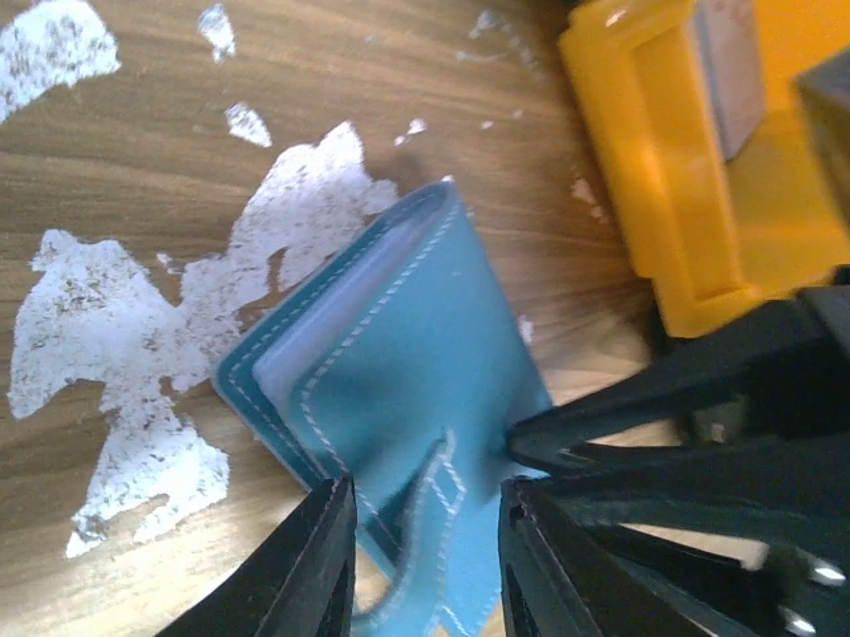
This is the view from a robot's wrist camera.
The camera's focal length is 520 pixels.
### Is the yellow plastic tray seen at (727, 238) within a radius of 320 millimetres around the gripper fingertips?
yes

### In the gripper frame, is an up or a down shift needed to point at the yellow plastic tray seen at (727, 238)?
Move the gripper up.

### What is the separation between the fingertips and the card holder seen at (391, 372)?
Estimated at 28 millimetres.

